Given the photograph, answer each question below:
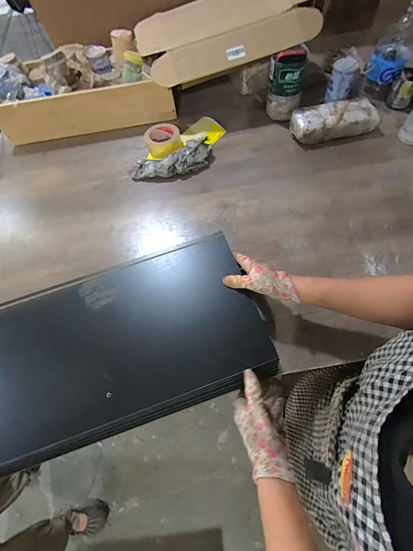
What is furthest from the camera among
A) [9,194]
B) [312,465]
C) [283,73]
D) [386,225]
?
[9,194]

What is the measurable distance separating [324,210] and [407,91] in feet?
1.791

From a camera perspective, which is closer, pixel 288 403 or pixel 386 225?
pixel 386 225

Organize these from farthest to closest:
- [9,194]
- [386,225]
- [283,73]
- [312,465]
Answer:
[9,194] > [283,73] > [386,225] > [312,465]

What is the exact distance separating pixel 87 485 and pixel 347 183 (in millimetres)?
1607

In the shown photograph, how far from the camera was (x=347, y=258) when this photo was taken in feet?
1.842

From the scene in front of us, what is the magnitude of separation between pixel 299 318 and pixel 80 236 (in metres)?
0.584

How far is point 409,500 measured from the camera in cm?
16.6

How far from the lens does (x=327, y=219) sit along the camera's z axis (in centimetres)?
62.5

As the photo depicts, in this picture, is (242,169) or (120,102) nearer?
(242,169)

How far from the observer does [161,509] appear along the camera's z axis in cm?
109.0

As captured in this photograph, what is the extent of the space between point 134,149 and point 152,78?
0.679 ft

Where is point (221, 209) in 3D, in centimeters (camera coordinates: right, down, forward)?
(4.1, -17.8, 65.6)

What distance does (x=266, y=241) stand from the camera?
601mm

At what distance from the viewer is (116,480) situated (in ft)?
3.800

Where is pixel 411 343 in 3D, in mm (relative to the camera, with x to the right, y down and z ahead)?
(236, 78, 275)

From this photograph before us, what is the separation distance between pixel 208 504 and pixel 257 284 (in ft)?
3.834

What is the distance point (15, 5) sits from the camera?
3.594ft

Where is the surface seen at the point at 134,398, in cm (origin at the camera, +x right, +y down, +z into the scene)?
(-22.1, 37.6, 76.7)

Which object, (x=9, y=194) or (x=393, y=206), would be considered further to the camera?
(x=9, y=194)

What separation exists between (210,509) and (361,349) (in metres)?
1.092

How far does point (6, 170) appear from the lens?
0.834 m

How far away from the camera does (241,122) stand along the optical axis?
96.7 centimetres
